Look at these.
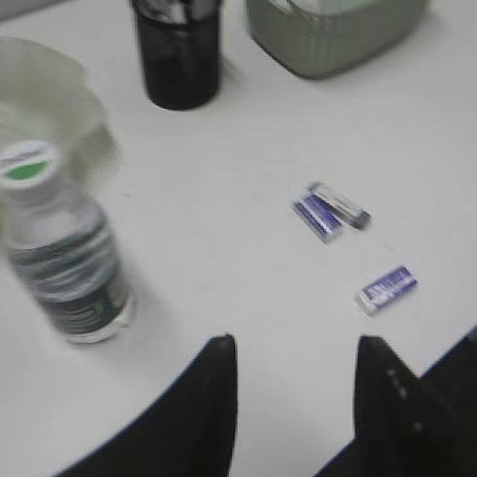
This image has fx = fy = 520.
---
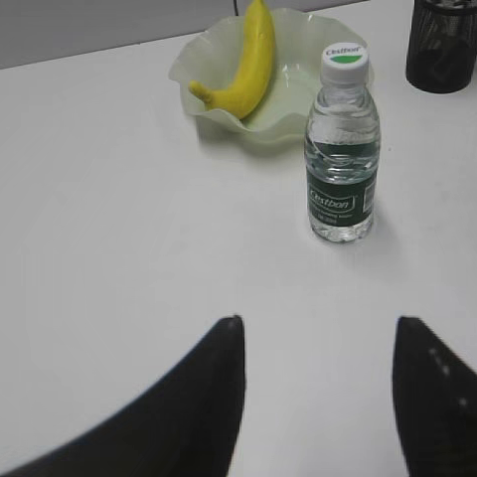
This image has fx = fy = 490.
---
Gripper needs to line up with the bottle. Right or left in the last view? right
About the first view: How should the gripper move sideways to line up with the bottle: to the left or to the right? left
